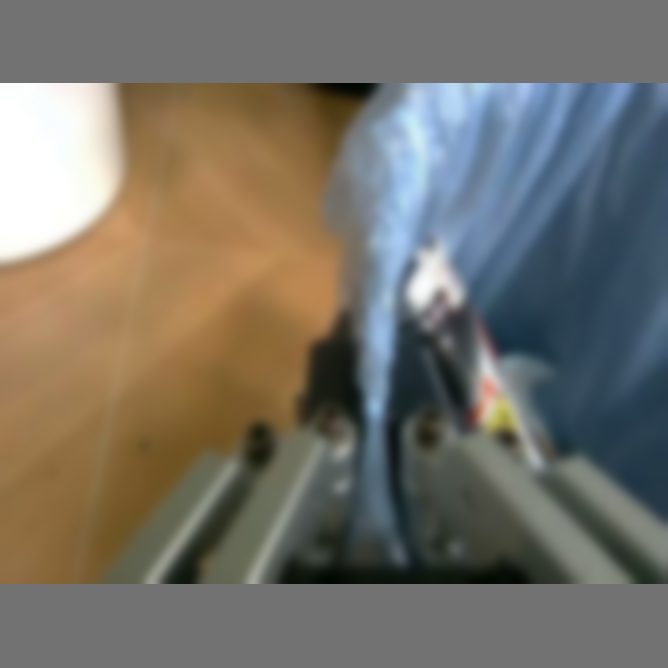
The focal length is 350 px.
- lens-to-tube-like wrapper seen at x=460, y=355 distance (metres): 0.14
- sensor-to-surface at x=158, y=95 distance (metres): 0.66
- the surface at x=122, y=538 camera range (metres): 0.37
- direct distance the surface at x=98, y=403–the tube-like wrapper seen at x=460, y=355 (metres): 0.43
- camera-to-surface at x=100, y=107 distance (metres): 0.47
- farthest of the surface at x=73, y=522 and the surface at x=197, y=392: surface at x=197, y=392
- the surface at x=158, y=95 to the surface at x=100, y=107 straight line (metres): 0.22
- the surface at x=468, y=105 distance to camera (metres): 0.13
